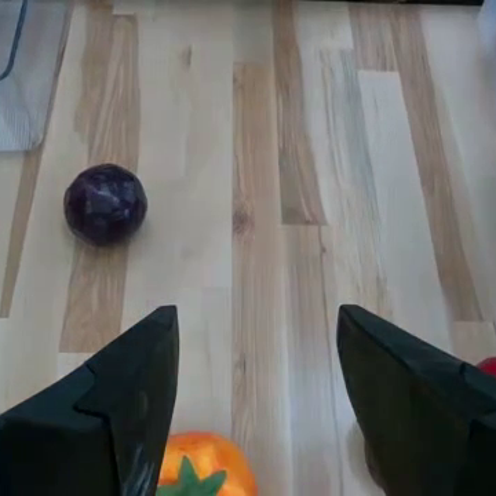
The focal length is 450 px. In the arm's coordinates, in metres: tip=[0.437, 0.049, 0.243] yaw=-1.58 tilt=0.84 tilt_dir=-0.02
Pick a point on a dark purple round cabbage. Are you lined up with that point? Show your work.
Dark purple round cabbage: at (105, 199)
Going straight down, the gripper lands at: (225, 432)
Offset right in the image ≈ -0.091 m
Offset up in the image ≈ 0.156 m
Image right, in the arm's axes = (cos(yaw), sin(yaw)) = (cos(-1.58), sin(-1.58)) = (-0.009, -1.000)
Image up, in the arm's axes = (-sin(yaw), cos(yaw)) = (1.000, -0.009)
Move = offset right × image right + offset up × image up = -0.091 × (-0.009, -1.000) + 0.156 × (1.000, -0.009) = (0.157, 0.090) m
New position = tip + move = (0.437, 0.049) + (0.157, 0.090) = (0.594, 0.139) m
Length of the move = √(0.157² + 0.090²) = 0.181 m
Lined up (within 0.02 m)? 0.181 ≥ 0.02, so no
